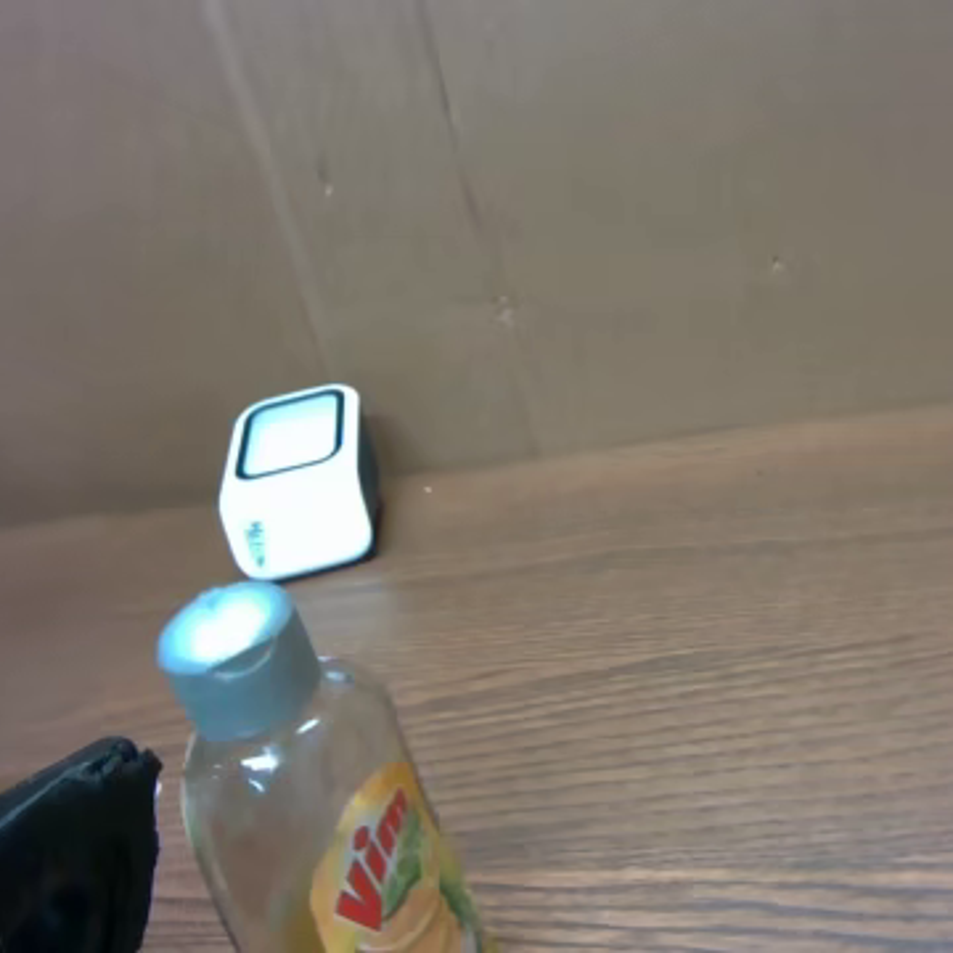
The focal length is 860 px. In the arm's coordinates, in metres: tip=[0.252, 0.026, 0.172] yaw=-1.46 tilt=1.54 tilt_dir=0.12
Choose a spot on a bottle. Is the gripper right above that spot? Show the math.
Bottle: at (329, 864)
Spot straight below the gripper: below the picture
Offset right in the picture ≈ -0.083 m
Offset up in the picture ≈ 0.070 m
Picture right, in the arm's axes = (cos(yaw), sin(yaw)) = (cos(-1.46), sin(-1.46)) = (0.111, -0.994)
Picture up, in the arm's axes = (-sin(yaw), cos(yaw)) = (0.994, 0.111)
Move = offset right × picture right + offset up × picture up = -0.083 × (0.111, -0.994) + 0.070 × (0.994, 0.111) = (0.060, 0.090) m
New position = tip + move = (0.252, 0.026) + (0.060, 0.090) = (0.312, 0.116) m
Distance to move = √(0.060² + 0.090²) = 0.108 m
Lined up (within 0.02 m)? 0.108 ≥ 0.02, so no
